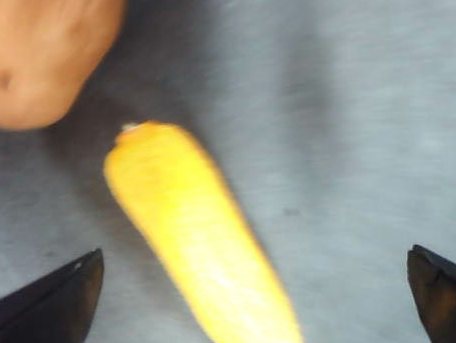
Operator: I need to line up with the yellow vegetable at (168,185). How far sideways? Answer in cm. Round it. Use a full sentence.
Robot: The left/right displacement of the yellow vegetable at (168,185) relative to the tool tip is 4 centimetres left.
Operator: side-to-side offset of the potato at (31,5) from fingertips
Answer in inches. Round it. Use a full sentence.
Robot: The horizontal offset in the image from the tool tip to the potato at (31,5) is 3 inches left.
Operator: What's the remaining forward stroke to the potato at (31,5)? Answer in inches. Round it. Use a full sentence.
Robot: The approach depth from the fingertips to the potato at (31,5) is about 3 inches.
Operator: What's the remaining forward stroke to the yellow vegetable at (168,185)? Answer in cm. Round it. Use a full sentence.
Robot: Counting only the direction the gripper points, the yellow vegetable at (168,185) is ahead of the jaw tips by 6 centimetres.
